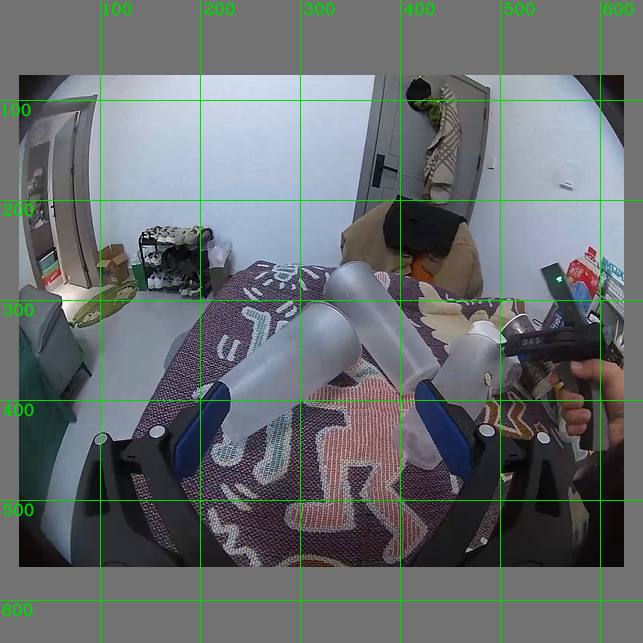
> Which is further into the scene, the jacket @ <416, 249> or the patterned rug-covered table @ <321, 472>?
It's the jacket.
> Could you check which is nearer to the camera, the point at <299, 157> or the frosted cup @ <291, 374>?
the frosted cup @ <291, 374>
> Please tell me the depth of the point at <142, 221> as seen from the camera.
Close to 146.2 cm.
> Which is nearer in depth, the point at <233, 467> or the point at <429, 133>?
The point at <233, 467> is closer to the camera.
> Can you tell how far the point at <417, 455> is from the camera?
Maybe 17.0 cm.
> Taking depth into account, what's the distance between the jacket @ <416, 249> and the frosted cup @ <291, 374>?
80.6 cm or so.
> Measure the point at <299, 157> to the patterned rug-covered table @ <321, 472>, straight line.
Close to 161.6 cm.
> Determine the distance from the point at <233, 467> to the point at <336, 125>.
I get 167.8 cm.
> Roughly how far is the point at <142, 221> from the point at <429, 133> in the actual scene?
I'd say 237.0 cm.
